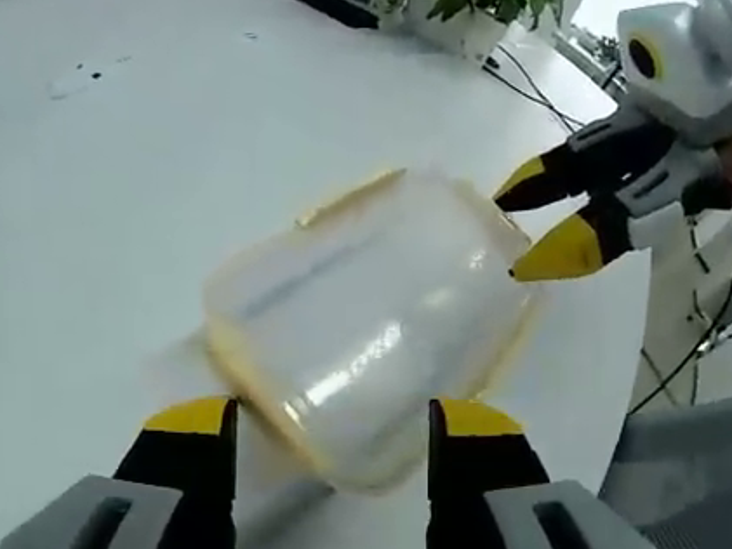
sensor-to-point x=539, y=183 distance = 0.208 m
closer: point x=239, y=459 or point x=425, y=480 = point x=239, y=459
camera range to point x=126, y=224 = 0.195 m
